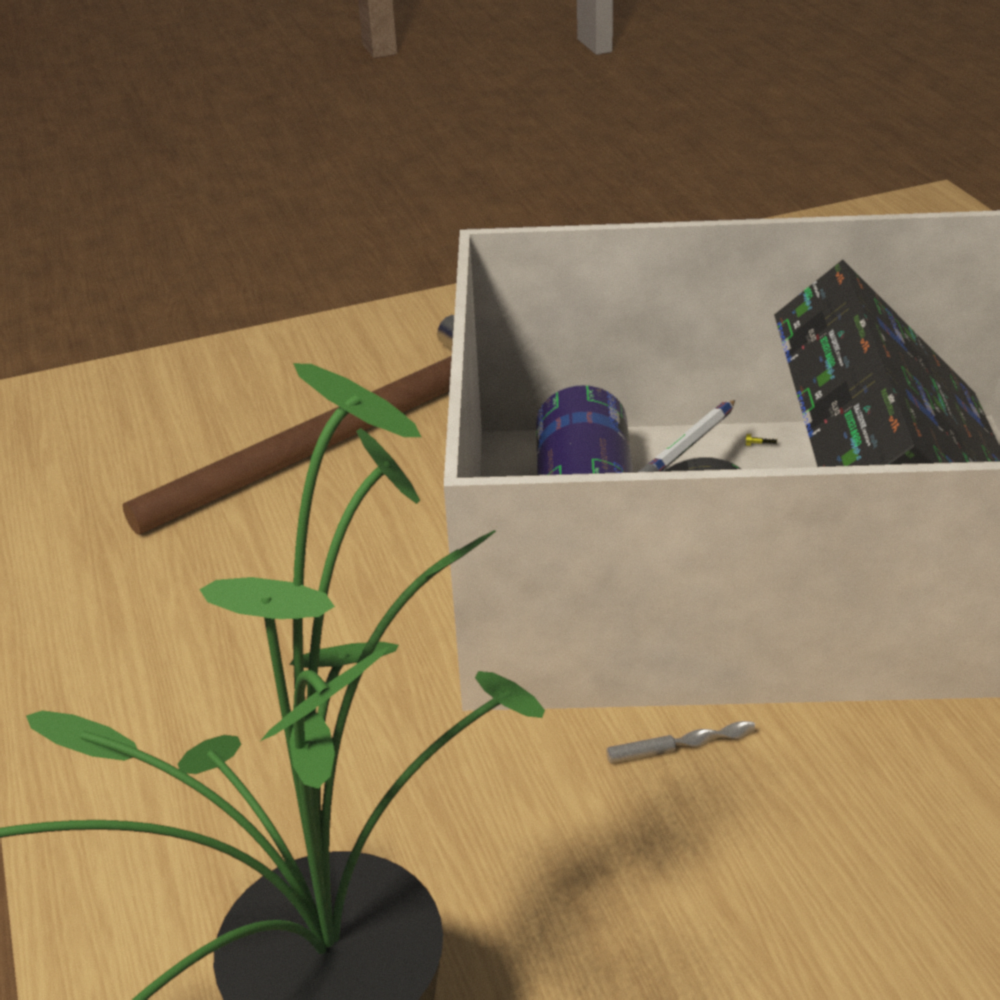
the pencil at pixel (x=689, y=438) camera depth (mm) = 989
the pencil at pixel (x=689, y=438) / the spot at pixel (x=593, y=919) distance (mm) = 361
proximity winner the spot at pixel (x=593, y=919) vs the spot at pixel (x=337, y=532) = spot at pixel (x=337, y=532)
